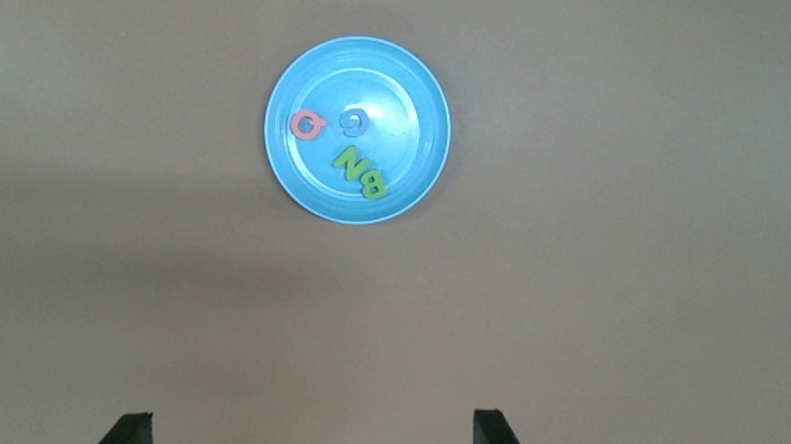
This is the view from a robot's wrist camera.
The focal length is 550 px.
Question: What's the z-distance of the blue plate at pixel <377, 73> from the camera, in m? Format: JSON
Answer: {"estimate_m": 0.586}

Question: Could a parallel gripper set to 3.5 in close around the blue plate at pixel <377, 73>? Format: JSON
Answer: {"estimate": false}

